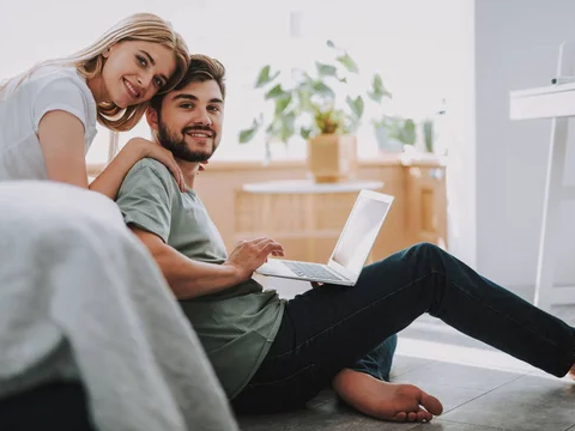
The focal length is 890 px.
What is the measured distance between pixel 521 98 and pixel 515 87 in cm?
67

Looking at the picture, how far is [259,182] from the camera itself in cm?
435

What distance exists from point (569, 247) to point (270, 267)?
2.23m

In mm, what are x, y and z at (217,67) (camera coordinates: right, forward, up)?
(-160, 2034, 338)

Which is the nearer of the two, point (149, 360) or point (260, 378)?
point (149, 360)

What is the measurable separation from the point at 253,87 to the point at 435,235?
1118 millimetres

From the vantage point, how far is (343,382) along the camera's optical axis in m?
1.98

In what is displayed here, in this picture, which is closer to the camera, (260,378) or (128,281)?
(128,281)

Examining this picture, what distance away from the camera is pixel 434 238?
4267 mm

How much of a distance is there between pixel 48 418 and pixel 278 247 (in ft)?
3.08

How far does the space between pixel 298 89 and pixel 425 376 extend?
204 centimetres

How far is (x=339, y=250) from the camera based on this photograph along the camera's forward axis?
2.23 metres

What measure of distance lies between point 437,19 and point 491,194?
3.29ft

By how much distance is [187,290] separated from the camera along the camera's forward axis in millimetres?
1769

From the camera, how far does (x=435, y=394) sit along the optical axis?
2176 mm

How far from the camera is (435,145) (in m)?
4.32

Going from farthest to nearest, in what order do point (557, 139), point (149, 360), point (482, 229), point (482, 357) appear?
point (482, 229) → point (557, 139) → point (482, 357) → point (149, 360)

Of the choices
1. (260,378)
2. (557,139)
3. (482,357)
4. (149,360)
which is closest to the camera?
(149,360)

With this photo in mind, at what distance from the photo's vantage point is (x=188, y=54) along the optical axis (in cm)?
197

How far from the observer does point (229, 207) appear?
428 cm

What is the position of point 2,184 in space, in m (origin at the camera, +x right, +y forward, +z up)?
(-0.39, 1.21, 0.04)

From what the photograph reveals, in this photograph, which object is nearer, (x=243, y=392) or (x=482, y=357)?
(x=243, y=392)

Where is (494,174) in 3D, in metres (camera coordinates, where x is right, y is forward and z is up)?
(0.88, 3.80, 0.18)
